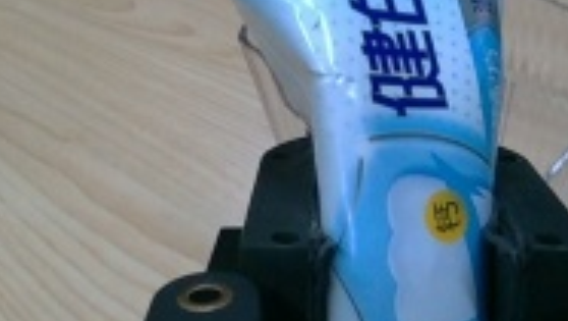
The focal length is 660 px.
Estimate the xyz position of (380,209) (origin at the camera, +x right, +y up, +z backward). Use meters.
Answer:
(0.012, -0.006, -0.083)

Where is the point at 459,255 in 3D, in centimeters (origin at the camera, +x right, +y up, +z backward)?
(2.2, -1.2, -8.3)

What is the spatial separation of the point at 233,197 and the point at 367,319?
9.02 inches

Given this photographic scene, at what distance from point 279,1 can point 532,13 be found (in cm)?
17.2

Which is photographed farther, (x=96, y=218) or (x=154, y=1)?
(x=154, y=1)

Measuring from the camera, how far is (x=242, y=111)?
34.1 cm

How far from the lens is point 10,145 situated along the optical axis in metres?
0.352

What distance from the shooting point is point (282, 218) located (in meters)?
0.087

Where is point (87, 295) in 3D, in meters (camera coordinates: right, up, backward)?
(-0.083, -0.057, -0.288)

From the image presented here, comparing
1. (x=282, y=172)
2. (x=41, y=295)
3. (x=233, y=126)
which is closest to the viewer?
(x=282, y=172)

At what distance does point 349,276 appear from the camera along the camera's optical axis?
0.082m

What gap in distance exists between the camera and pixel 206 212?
0.305m

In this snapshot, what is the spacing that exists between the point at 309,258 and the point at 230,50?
0.989 ft

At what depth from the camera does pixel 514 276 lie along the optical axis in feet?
0.255

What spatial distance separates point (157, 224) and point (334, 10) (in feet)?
0.760

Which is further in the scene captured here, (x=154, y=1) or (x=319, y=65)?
(x=154, y=1)

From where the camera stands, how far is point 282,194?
0.310 feet

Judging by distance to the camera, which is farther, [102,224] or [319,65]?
[102,224]

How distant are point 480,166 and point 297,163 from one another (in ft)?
0.108

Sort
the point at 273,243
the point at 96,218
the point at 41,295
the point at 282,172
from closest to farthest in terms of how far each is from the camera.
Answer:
the point at 273,243
the point at 282,172
the point at 41,295
the point at 96,218

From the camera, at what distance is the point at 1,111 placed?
36.9cm

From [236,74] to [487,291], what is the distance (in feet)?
0.939

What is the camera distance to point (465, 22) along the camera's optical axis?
90 millimetres
